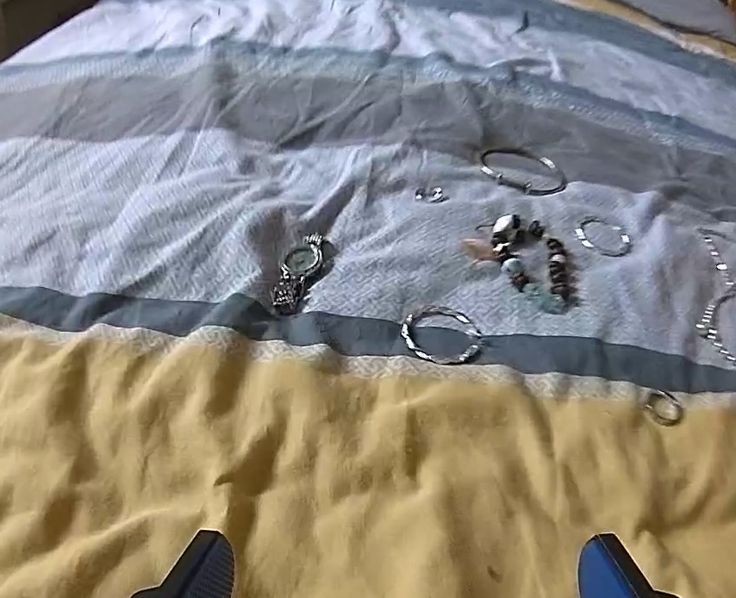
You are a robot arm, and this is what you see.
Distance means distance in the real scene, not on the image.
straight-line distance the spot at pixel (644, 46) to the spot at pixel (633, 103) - 45.5 centimeters.
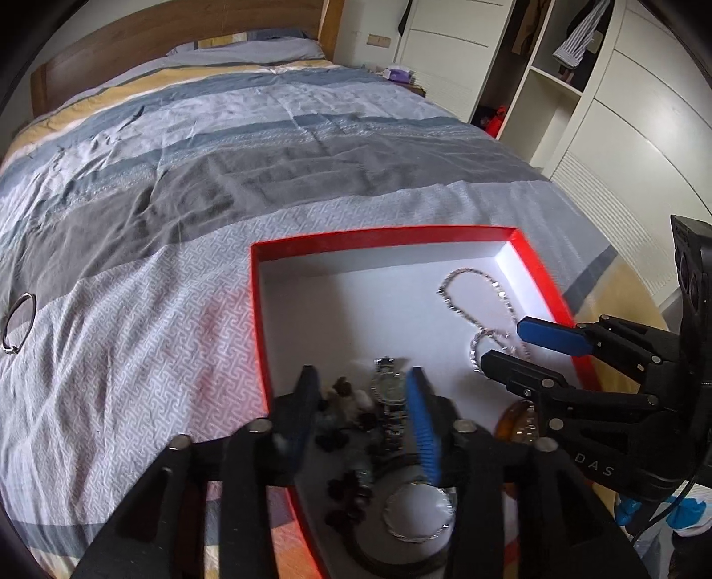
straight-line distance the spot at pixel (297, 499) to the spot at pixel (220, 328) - 10.8 centimeters.
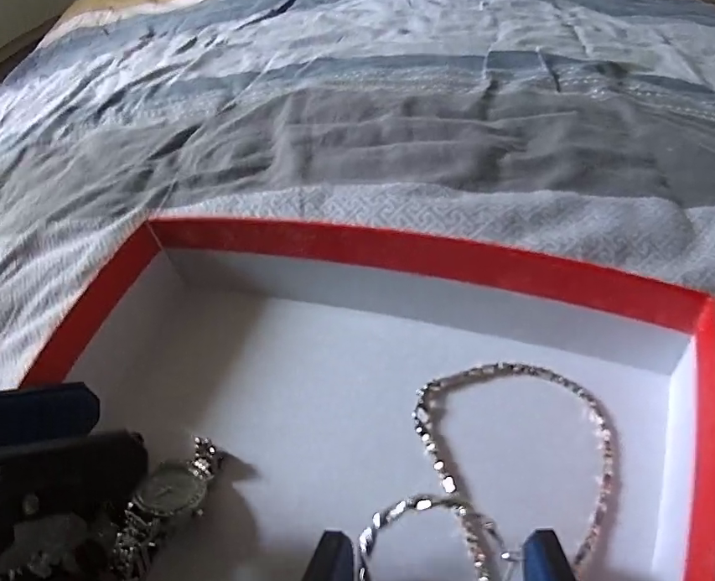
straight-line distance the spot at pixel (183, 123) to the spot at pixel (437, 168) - 24.1 centimeters.
